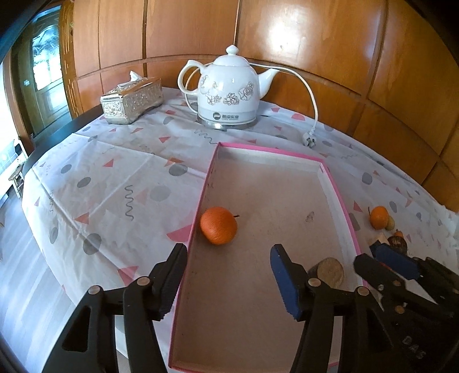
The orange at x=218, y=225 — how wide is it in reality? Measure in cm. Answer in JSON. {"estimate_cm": 4}
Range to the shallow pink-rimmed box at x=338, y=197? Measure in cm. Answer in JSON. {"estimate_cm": 22}
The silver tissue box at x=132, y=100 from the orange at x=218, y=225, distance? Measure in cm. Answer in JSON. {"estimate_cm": 43}
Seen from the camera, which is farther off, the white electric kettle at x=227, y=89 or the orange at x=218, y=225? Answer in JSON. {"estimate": "white electric kettle"}
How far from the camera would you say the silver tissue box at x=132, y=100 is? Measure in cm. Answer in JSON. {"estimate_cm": 36}
